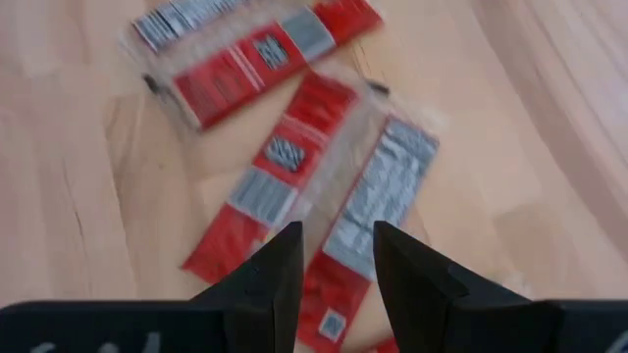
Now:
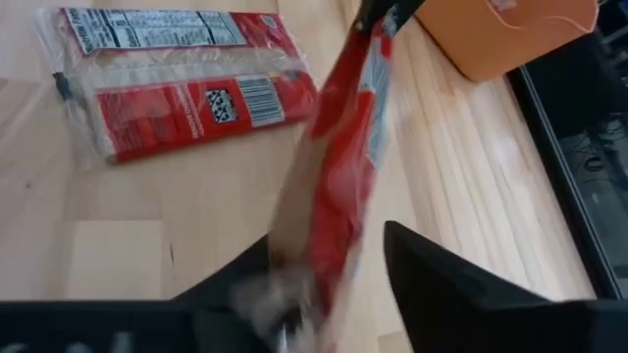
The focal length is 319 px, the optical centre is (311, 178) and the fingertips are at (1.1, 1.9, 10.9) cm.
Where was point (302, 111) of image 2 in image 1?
[352, 28]
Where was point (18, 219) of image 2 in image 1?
[163, 191]
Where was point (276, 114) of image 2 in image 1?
[325, 41]
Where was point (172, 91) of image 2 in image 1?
[226, 55]
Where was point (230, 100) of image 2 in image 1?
[277, 44]
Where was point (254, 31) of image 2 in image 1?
out of view
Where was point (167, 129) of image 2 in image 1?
[232, 90]
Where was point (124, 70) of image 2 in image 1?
[186, 53]
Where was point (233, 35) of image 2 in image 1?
out of view
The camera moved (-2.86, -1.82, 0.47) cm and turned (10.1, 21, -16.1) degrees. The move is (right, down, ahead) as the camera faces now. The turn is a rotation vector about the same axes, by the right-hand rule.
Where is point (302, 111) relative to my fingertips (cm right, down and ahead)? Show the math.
In image 1: (352, 28)
Lens distortion: small
Corrected for the turn = (352, 28) rotated by (-10.1, -21, 16.1) degrees = (266, 92)
Disparity in x = 266 − 302 = -36 px
Pixels from centre = 266 − 311 = -45 px
Depth = (focal length × move right − pixels from centre × move ahead) ÷ disparity = (319 × (-2.86) − (-45) × 0.47) ÷ (-36) = (-912.34 − (-21.15)) ÷ (-36) = -891.19 ÷ (-36) = 24.8 cm
Right of the camera = (x − centre x) × depth ÷ focal length = (302 − 311) × 24.8 ÷ 319 = -0.7 cm
Down from the camera = (y − centre y) × depth ÷ focal length = (111 − 178) × 24.8 ÷ 319 = -5.2 cm
From the fingertips = (right, down, depth) − fingertips = (-0.7, -5.2, 24.8) − (1.1, 1.9, 10.9) = (-1.8, -7.1, 13.9) cm
Would the fingertips close on that exact spot? no
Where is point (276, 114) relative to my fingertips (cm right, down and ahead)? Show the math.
In image 1: (325, 41)
Lens distortion: small
Corrected for the turn = (325, 41) rotated by (-10.1, -21, 16.1) degrees = (238, 93)
Disparity in x = 238 − 276 = -38 px
Pixels from centre = 238 − 311 = -73 px
Depth = (focal length × move right − pixels from centre × move ahead) ÷ disparity = (319 × (-2.86) − (-73) × 0.47) ÷ (-38) = (-912.34 − (-34.31)) ÷ (-38) = -878.03 ÷ (-38) = 23.1 cm
Right of the camera = (x − centre x) × depth ÷ focal length = (276 − 311) × 23.1 ÷ 319 = -2.5 cm
Down from the camera = (y − centre y) × depth ÷ focal length = (114 − 178) × 23.1 ÷ 319 = -4.6 cm
From the fingertips = (right, down, depth) − fingertips = (-2.5, -4.6, 23.1) − (1.1, 1.9, 10.9) = (-3.6, -6.5, 12.2) cm
Would the fingertips close on that exact spot? no
